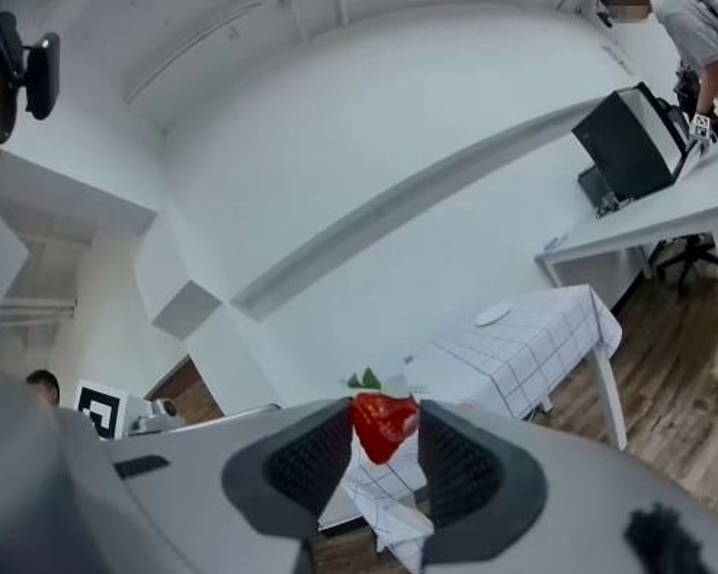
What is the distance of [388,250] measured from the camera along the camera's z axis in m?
1.15

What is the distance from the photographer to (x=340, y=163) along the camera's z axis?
1049mm

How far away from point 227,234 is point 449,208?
1.23 meters

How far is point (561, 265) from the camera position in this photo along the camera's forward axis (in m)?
0.96

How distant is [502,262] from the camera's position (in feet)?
3.48

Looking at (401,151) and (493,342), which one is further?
(401,151)

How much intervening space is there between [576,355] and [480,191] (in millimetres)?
1028

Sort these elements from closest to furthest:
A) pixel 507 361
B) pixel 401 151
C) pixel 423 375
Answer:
pixel 507 361 < pixel 423 375 < pixel 401 151

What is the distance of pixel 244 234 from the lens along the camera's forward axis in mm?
1099

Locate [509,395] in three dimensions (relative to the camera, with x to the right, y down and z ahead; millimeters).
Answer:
(338, 252, 399)

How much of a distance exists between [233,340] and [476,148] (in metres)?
1.69

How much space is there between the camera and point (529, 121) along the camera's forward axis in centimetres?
93.2

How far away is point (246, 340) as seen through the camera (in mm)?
1048

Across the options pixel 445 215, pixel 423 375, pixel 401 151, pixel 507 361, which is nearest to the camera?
pixel 507 361

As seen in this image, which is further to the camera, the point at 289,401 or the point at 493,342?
the point at 289,401

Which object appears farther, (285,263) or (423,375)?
(285,263)

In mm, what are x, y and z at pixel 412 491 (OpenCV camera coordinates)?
(111, 489, 395)

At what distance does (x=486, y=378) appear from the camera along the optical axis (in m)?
0.42

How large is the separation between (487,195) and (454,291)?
0.61 meters

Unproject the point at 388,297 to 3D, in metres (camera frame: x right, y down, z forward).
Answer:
(0.155, 0.053, 1.135)

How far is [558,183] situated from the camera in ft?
3.33

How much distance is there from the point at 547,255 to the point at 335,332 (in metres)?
1.26

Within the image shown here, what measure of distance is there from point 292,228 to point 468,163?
1.07 metres
